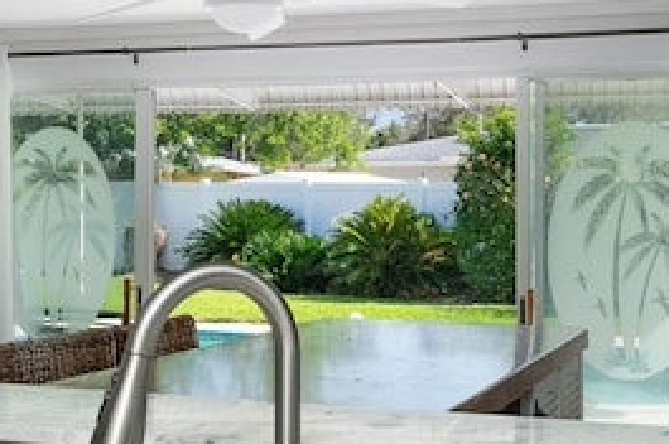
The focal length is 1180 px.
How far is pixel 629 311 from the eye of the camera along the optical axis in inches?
227

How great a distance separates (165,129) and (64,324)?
5.31m

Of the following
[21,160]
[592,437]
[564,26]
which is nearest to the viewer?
[592,437]

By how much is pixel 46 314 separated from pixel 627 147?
3.41 metres

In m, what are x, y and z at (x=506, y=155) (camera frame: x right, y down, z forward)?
(1.45, -0.57, 9.97)

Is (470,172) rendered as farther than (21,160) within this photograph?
Yes

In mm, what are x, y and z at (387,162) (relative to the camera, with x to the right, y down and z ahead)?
(542, -607, 12033)

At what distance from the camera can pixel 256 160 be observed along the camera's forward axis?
1241cm

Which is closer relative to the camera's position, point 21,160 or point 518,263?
point 518,263

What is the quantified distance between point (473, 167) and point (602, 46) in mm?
4424

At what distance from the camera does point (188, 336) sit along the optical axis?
452 cm

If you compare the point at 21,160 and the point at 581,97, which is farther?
the point at 21,160

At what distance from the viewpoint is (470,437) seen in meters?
1.31

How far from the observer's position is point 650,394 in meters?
5.75

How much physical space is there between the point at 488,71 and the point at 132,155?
6.85 feet

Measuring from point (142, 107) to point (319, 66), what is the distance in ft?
3.47

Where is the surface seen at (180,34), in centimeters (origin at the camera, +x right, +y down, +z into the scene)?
(-84, -102, 639)

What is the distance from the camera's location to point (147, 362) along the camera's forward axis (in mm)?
1144

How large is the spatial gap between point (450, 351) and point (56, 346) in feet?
4.38

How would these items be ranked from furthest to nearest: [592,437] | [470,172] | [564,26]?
[470,172], [564,26], [592,437]

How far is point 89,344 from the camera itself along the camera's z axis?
406cm

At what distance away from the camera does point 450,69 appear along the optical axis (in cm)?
594

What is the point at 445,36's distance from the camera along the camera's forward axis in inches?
233
